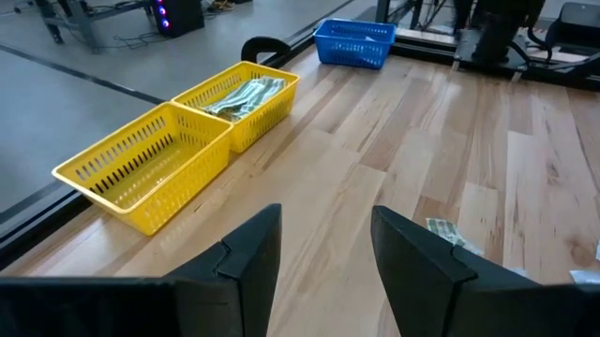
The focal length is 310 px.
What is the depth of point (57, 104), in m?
2.175
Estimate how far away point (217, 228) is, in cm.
31.3
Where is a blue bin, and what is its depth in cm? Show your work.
Location: (352, 42)
Edges: (315, 40), (389, 47)
Size in pixels = √((389 - 315)² + (47 - 40)²) = 74 px
Real size ≈ 14.3 cm
Distance = focal length · real size / size in pixels = 310 · 14.3 / 74 = 59.9 cm
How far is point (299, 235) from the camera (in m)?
0.307
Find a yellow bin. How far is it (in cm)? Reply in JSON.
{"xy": [142, 171], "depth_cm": 37.1}
